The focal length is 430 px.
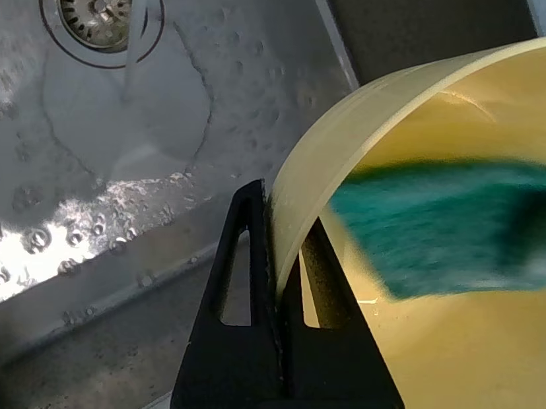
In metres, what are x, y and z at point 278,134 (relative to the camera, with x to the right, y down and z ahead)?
(0.004, -0.076, 0.472)

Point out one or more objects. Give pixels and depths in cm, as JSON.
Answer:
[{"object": "drain", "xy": [96, 2], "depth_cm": 39.4}]

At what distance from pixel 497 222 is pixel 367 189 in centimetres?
4.6

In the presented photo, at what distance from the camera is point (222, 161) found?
44.9 centimetres

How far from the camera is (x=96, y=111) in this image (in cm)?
39.3

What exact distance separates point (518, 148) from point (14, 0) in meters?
0.412

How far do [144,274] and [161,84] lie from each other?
0.188 metres

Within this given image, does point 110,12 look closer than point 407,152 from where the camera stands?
No

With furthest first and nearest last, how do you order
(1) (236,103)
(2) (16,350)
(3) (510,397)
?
(1) (236,103), (2) (16,350), (3) (510,397)

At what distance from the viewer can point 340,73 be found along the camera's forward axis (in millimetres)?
491

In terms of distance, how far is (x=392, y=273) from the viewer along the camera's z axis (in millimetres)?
168

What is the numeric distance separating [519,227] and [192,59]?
35.5 centimetres

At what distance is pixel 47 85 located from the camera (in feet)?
1.227

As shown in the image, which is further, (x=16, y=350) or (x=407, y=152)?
(x=16, y=350)

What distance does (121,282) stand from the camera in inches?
15.68

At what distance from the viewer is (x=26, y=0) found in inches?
14.48

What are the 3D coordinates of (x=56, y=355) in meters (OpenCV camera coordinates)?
(-0.186, 0.130, 0.347)

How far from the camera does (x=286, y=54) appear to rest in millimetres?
467
